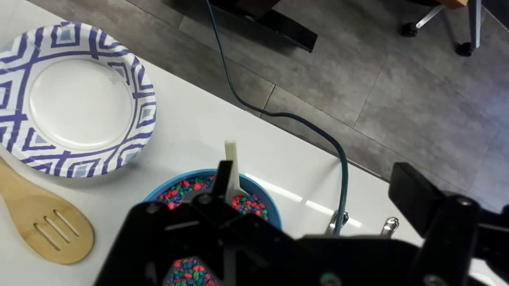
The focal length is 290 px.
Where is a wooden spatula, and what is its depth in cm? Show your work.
Pixel: (53, 227)
Edge pixels: (23, 238), (52, 193)
Apparent span = √((52 − 23)² + (238 − 193)²) = 54 px
Actual span ≈ 5.8 cm
Distance from the camera = focal length × actual span / apparent span = 290 × 5.8 / 54 = 31.1 cm
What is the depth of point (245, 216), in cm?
9.7
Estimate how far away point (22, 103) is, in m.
0.30
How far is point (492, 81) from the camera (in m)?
1.65
